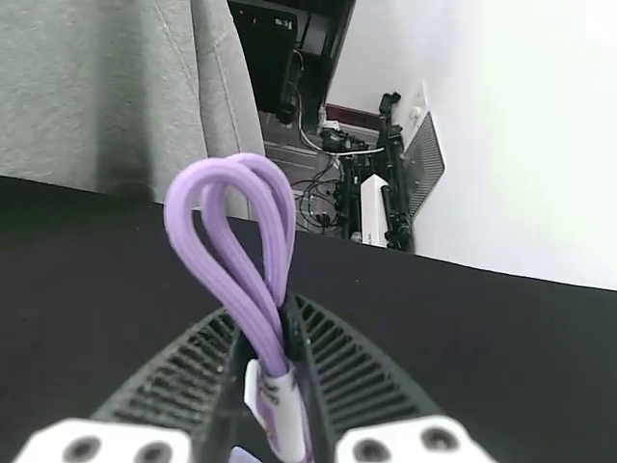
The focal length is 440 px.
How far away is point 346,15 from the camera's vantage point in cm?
166.8

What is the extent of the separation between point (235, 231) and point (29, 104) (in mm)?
257

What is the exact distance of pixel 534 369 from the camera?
1.457 ft

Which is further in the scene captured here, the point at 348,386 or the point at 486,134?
the point at 486,134

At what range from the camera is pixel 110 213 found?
46.9 cm

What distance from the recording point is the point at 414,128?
1469mm

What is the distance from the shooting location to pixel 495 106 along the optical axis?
3.285 ft

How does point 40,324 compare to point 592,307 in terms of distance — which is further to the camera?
point 592,307

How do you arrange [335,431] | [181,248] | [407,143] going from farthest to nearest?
[407,143] > [181,248] > [335,431]

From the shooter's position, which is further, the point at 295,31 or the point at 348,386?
the point at 295,31

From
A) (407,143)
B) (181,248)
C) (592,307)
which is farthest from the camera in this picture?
(407,143)

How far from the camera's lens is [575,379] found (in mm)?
446

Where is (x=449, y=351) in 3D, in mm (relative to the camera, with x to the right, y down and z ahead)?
(148, 125, 439)

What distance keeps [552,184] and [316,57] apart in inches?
53.72

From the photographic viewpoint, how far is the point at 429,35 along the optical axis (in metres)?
1.46

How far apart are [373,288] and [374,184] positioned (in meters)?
0.95

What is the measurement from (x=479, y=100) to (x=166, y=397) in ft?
3.75

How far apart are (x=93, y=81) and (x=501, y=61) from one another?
0.89 meters

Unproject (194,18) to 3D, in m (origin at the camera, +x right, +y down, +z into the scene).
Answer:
(-0.115, -0.223, 0.470)

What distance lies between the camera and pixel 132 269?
431mm

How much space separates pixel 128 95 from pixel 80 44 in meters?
0.07

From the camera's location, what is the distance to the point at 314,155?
1707 millimetres

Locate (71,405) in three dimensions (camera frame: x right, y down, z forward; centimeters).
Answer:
(-18.2, 14.2, 34.7)
